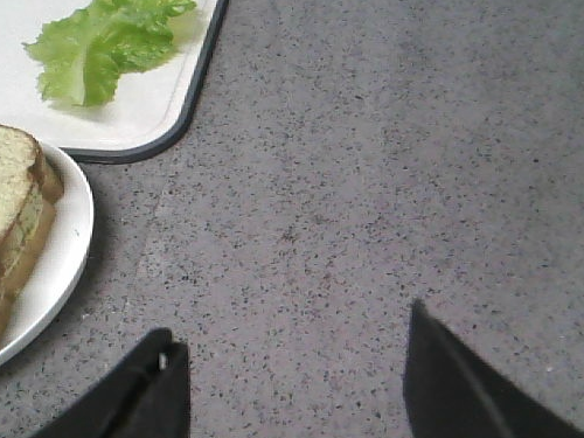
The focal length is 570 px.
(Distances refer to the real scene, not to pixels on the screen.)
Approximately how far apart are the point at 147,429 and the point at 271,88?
35.9cm

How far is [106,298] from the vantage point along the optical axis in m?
0.32

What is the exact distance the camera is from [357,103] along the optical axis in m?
0.41

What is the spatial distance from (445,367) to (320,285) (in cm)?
22.7

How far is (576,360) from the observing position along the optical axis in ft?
0.95

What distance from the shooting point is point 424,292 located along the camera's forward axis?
0.31 meters

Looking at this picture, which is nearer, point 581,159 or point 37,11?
point 581,159

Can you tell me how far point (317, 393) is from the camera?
281 millimetres

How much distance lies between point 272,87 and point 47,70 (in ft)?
0.54

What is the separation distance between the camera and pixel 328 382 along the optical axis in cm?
28.4

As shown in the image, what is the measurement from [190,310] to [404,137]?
18.4 centimetres

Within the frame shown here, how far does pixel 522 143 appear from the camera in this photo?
0.38 m

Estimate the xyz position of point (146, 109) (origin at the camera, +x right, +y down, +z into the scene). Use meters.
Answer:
(-0.102, -0.077, 0.402)

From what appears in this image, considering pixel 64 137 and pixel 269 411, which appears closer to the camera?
pixel 269 411

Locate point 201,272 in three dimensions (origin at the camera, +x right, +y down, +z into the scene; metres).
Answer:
(-0.051, 0.030, 0.325)

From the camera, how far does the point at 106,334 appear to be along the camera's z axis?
0.30 metres

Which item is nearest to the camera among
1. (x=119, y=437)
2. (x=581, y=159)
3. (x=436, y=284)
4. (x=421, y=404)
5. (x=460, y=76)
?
(x=119, y=437)

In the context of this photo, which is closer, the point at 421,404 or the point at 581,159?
the point at 421,404

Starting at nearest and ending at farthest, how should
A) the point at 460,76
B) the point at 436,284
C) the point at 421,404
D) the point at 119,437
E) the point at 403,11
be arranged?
the point at 119,437 → the point at 421,404 → the point at 436,284 → the point at 460,76 → the point at 403,11

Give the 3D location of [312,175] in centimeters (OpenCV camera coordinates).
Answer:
(1.3, -2.8, 36.8)

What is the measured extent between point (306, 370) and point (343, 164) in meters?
0.14

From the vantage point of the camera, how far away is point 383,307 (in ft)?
1.01

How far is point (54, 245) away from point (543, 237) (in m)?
0.28
